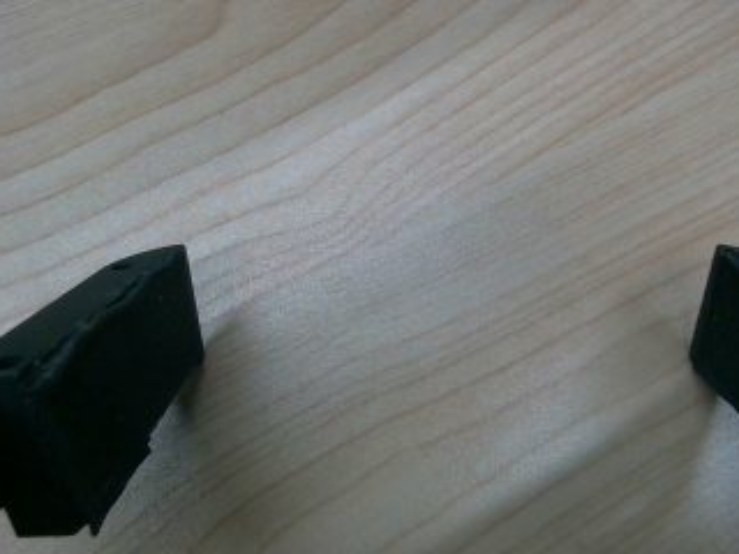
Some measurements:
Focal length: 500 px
<question>How far from the camera would you say point <654, 220> is (cm)?</question>
<answer>10.4</answer>
<question>Please tell me the depth of point <275, 497> as seen from the camera. I need it in cm.</question>
<answer>9.0</answer>
<question>depth from camera for point <564, 460>
I need it in cm.</question>
<answer>8.9</answer>
<question>Where along the depth axis is point <733, 430>, counting from the camera (cm)?</question>
<answer>8.8</answer>
<question>Figure out whether point <730, 483> or point <15, 278> is nearer the camera.</question>
<answer>point <730, 483></answer>
<question>how far away is point <652, 391> from the camera in this shot
I need it in cm.</question>
<answer>9.2</answer>
